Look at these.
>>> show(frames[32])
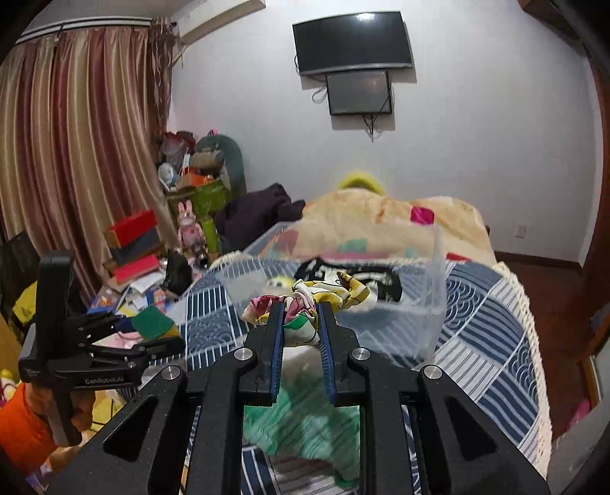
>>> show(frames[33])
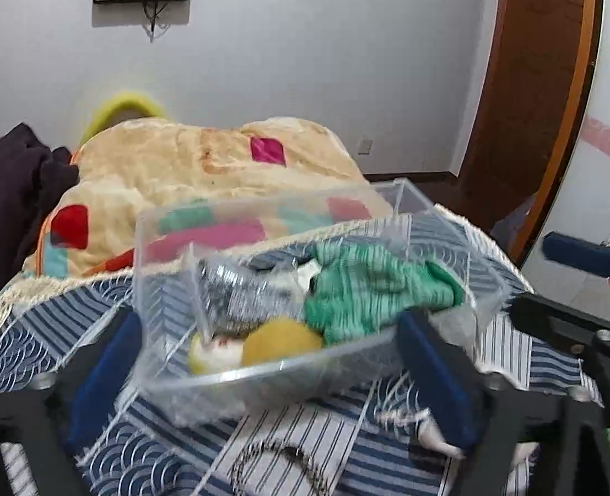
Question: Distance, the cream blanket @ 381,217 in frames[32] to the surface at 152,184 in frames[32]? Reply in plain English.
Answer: Somewhere around 1.70 meters.

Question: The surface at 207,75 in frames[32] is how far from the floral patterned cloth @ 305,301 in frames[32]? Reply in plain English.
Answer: They're about 2.19 meters apart.

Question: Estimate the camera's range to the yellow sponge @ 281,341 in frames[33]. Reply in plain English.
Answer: The camera is 0.19 meters from the yellow sponge @ 281,341 in frames[33].

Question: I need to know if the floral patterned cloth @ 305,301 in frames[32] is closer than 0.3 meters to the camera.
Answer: Yes

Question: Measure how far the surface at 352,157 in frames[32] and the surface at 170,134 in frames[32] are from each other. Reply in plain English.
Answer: The distance is about 1.55 meters.

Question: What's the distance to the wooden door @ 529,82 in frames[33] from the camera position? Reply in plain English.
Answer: Its depth is about 1.57 meters.

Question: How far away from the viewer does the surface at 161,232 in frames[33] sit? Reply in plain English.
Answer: I'd estimate 0.27 meters.

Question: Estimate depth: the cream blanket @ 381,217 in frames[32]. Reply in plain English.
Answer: The camera is 0.73 meters from the cream blanket @ 381,217 in frames[32].

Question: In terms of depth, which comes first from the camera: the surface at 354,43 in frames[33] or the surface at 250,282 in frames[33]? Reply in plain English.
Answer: The surface at 250,282 in frames[33] is nearer.

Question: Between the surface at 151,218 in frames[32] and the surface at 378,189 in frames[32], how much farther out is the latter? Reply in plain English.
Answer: Just about 0.41 meters.

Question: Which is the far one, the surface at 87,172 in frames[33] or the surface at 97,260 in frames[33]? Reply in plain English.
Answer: The surface at 87,172 in frames[33] sits farther back.

